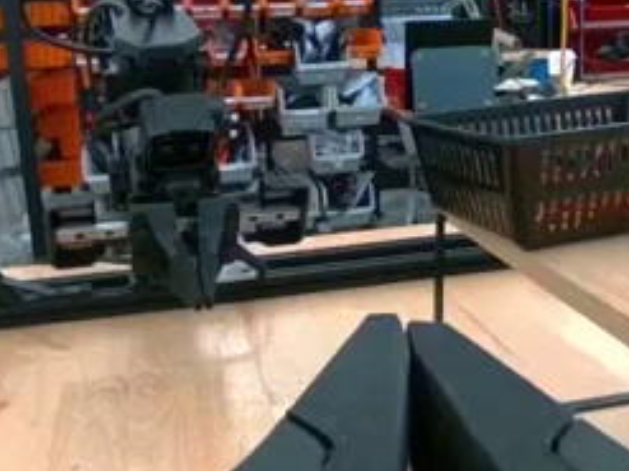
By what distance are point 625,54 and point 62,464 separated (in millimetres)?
3004

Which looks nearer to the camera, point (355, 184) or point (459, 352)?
point (459, 352)

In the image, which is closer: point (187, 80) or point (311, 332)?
point (187, 80)

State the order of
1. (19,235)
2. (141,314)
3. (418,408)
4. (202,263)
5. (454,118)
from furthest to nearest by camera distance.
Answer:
(19,235)
(141,314)
(202,263)
(454,118)
(418,408)

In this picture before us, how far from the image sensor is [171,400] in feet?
1.85

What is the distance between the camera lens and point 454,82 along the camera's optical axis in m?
2.26

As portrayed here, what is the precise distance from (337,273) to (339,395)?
2.222ft

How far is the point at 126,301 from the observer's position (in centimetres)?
72.1

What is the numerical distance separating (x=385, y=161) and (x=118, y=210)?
6.566ft

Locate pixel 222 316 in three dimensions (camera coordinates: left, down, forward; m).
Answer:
(0.078, 0.069, 0.706)

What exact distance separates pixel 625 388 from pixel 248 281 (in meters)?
0.34

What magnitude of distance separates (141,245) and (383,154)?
2003 mm

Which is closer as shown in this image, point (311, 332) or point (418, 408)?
point (418, 408)

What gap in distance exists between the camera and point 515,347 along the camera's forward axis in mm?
613

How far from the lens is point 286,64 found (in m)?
2.25

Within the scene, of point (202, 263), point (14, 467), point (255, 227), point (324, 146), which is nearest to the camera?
point (14, 467)

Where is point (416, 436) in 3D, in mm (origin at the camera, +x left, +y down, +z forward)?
(-11, 21, 88)

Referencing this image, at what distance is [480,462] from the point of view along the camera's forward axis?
0.07m

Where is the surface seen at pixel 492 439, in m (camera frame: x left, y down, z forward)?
(-0.015, 0.017, 0.071)

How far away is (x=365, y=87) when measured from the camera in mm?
2297

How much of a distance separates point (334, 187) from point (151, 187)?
1811 mm

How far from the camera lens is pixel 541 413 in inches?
2.99

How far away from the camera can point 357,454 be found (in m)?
0.07
